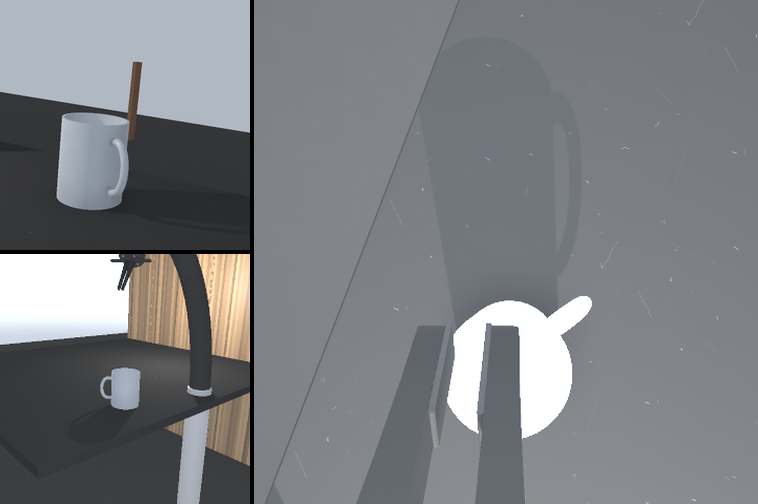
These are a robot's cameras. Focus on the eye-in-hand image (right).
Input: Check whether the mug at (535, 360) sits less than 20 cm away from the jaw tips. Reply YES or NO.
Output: NO
